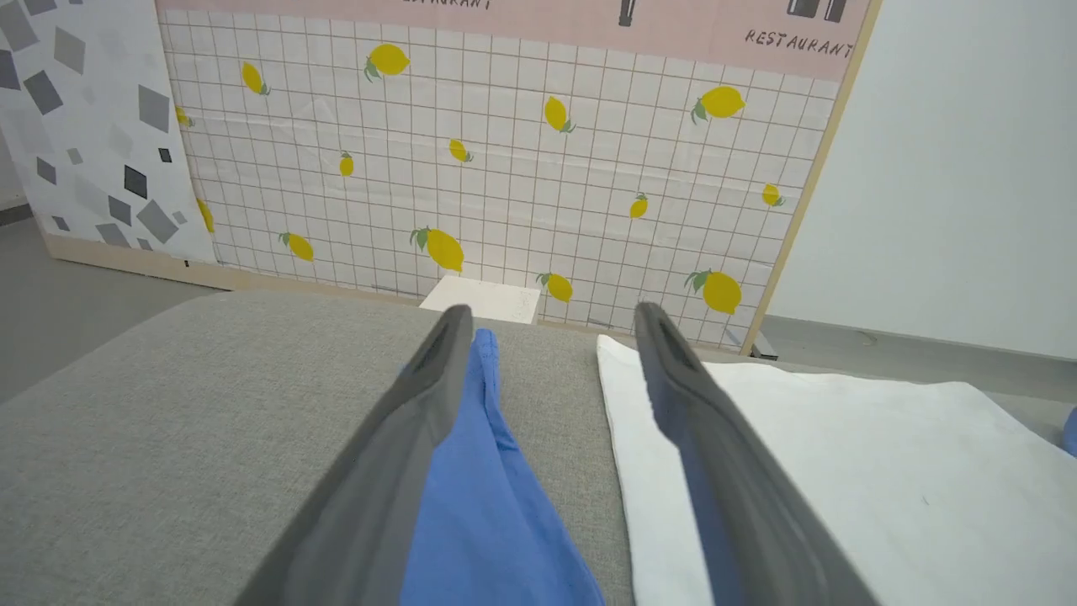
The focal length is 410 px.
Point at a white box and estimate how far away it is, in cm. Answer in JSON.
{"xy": [484, 299], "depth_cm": 86.0}
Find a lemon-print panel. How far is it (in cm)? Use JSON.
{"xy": [505, 167], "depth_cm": 80.7}
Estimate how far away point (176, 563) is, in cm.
17.0
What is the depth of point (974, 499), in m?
0.240
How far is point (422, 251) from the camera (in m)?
0.916
